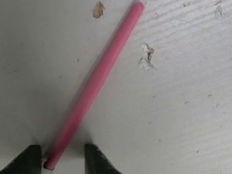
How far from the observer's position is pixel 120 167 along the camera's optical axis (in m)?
0.16

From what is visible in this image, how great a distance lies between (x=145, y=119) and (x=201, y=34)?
0.142 feet

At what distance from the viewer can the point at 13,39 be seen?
4.45 inches

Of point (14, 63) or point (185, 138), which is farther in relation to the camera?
point (185, 138)

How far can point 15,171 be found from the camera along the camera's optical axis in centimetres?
10.0

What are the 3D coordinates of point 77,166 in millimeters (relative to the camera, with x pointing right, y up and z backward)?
(-19, -40, -152)

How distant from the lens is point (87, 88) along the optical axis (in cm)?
12.7

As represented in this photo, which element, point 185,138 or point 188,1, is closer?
point 188,1

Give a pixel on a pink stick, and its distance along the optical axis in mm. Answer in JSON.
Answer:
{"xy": [96, 80], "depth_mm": 125}

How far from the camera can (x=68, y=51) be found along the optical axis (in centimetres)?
11.9

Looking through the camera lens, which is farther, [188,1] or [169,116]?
[169,116]

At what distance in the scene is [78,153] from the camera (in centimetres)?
14.7

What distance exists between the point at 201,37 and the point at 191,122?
0.137 feet

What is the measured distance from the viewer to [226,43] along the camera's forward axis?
0.13 metres

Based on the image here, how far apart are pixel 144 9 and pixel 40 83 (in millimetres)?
49

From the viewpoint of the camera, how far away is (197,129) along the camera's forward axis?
0.15 meters

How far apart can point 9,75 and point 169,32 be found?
2.49 inches

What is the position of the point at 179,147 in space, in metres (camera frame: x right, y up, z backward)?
(0.030, -0.030, -0.154)
